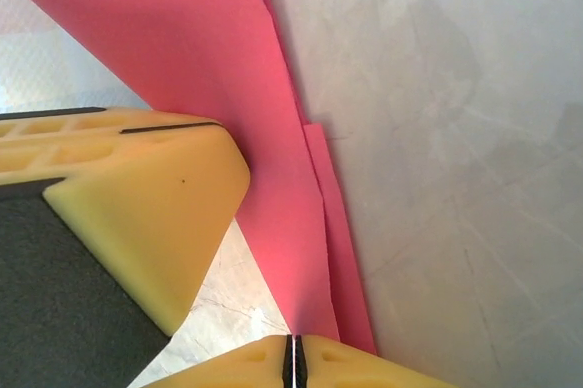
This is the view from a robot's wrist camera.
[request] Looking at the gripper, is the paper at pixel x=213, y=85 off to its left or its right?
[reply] left
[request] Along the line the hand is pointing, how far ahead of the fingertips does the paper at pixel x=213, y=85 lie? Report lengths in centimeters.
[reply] 1.9 cm
